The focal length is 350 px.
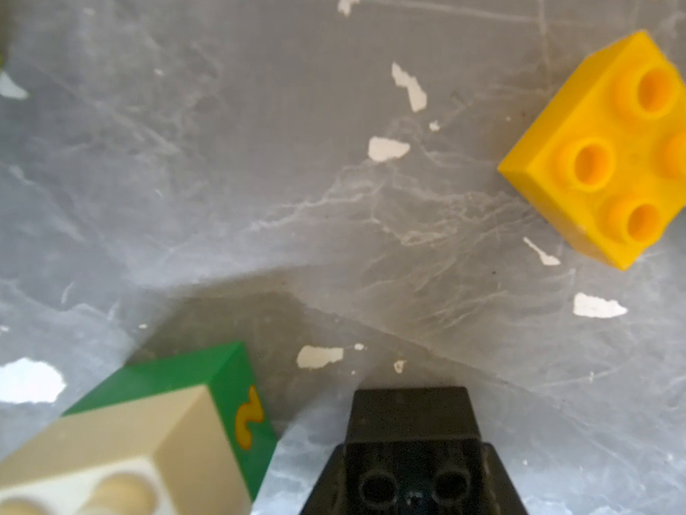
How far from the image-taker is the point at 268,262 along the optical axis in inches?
3.72

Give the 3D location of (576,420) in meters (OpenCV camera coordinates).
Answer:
(0.073, 0.048, 0.095)

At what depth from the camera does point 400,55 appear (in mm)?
81

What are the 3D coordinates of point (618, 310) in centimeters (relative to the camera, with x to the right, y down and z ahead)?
(8.1, 1.5, 8.8)

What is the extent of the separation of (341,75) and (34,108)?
0.223ft

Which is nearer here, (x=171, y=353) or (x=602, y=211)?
(x=602, y=211)

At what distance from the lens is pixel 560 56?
7.6 centimetres

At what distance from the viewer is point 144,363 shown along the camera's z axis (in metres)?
0.100

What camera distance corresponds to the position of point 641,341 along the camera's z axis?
8.9 centimetres

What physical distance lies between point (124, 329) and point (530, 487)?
0.127 metres

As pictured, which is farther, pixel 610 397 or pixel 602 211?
pixel 610 397

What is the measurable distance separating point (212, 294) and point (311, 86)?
0.054m

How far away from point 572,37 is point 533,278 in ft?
0.187

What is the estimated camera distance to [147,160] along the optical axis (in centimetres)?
9.2

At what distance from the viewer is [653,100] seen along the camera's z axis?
5.8 cm

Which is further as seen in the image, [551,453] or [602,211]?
[551,453]

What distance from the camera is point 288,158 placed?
0.088 meters
